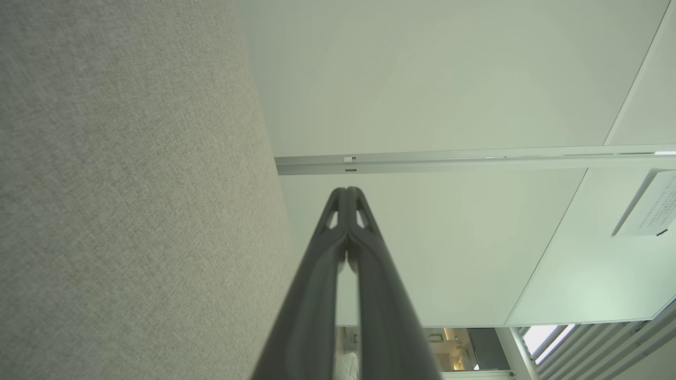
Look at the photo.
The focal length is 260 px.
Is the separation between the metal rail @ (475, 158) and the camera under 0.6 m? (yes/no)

No

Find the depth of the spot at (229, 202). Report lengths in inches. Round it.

11 in

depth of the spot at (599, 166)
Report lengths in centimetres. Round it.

71 cm

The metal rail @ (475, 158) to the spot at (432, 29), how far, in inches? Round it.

15 in

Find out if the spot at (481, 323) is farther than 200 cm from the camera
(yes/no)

No

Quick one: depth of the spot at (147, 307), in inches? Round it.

7 in

